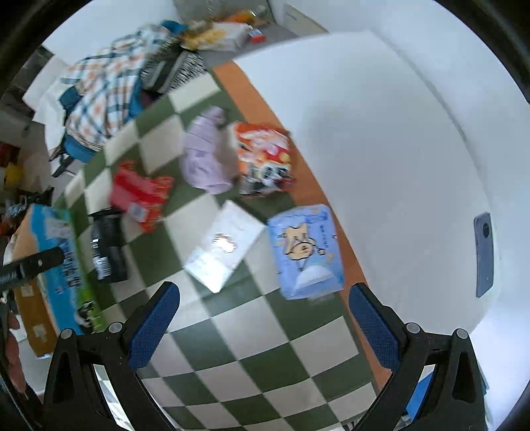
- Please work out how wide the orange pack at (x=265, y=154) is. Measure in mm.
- About 52 mm.
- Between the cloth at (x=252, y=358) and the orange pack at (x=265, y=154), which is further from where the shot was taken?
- My answer is the cloth.
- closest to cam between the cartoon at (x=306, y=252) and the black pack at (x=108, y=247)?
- Going with the cartoon.
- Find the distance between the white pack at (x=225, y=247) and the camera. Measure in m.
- Looks like 0.230 m.
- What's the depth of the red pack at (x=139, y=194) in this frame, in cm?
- The camera is 22.3 cm from the red pack at (x=139, y=194).
